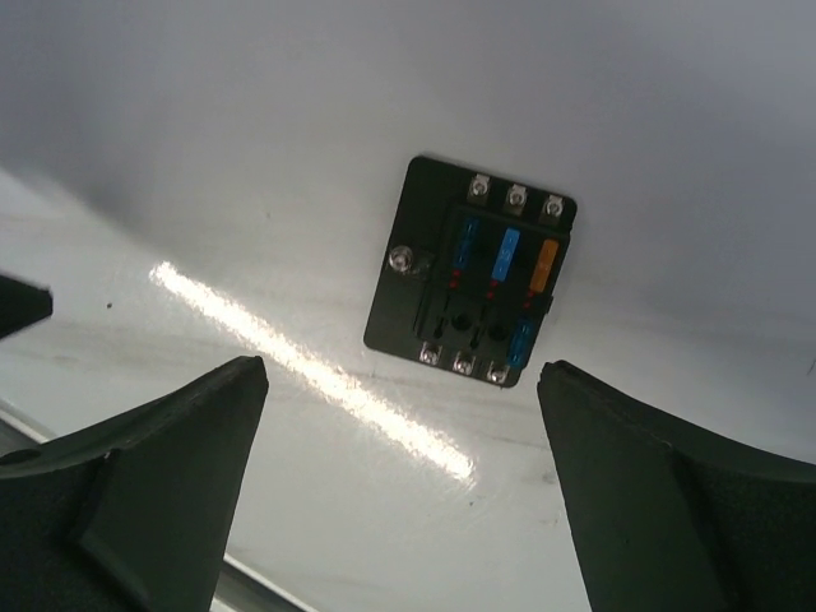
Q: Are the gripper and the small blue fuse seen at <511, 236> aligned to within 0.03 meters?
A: no
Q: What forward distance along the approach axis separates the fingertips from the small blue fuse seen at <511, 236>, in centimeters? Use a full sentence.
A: The approach-axis offset between the TCP and the small blue fuse seen at <511, 236> is 5.9 centimeters.
